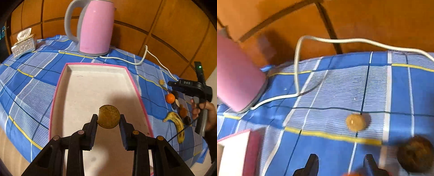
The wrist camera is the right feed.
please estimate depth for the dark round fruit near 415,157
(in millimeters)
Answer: 108 mm
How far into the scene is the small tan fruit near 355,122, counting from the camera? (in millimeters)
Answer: 171 mm
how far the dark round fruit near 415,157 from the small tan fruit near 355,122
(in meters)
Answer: 0.087 m
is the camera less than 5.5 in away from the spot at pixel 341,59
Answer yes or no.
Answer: no
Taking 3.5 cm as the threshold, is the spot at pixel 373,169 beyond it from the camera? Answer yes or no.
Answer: yes
